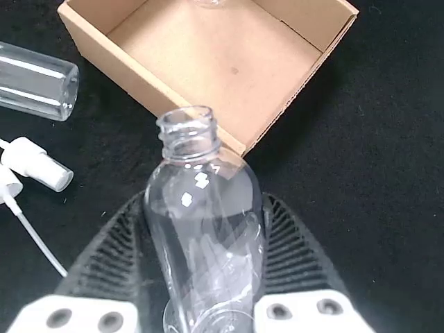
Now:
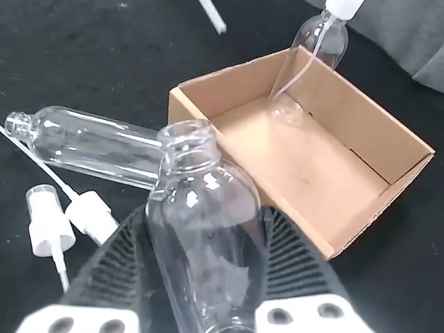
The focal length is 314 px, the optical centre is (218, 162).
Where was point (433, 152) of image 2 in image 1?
[356, 13]
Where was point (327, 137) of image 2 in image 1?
[257, 11]
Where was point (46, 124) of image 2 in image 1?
out of view
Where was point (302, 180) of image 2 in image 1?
[231, 69]
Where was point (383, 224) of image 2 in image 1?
[313, 96]
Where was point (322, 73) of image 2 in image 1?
out of view
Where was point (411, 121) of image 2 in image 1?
out of view
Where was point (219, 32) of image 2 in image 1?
out of view
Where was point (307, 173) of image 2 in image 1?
[237, 60]
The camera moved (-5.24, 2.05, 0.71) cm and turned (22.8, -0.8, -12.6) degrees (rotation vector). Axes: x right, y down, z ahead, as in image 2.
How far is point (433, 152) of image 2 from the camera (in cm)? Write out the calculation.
In image 1: (356, 13)
Lens distortion: small
Corrected for the turn = (356, 13) rotated by (-22.8, 0.8, 12.6) degrees = (364, 177)
Parallax in x = 364 - 433 = -69 px
Pixels from centre = 364 - 218 = 146 px
Depth = (focal length * move right - pixels from centre * move ahead) / parallax = (314 * (-5.24) - 146 * 0.71) / (-69) = (-1645.36 - 103.66) / (-69) = -1749.02 / (-69) = 25.3 cm
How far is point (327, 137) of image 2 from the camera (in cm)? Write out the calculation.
In image 1: (257, 11)
Lens distortion: small
Corrected for the turn = (257, 11) rotated by (-22.8, 0.8, 12.6) degrees = (274, 156)
Parallax in x = 274 - 327 = -53 px
Pixels from centre = 274 - 218 = 56 px
Depth = (focal length * move right - pixels from centre * move ahead) / parallax = (314 * (-5.24) - 56 * 0.71) / (-53) = (-1645.36 - 39.76) / (-53) = -1685.12 / (-53) = 31.8 cm
